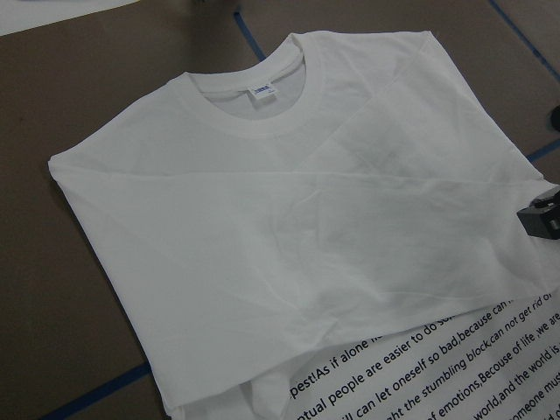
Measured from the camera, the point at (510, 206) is 479 millimeters away.
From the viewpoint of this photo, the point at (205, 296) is 379 millimeters away.
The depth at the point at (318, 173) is 455 millimeters.
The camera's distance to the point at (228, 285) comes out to 386 millimeters.
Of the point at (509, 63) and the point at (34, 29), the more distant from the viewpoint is the point at (509, 63).
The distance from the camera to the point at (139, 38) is 486 millimeters.
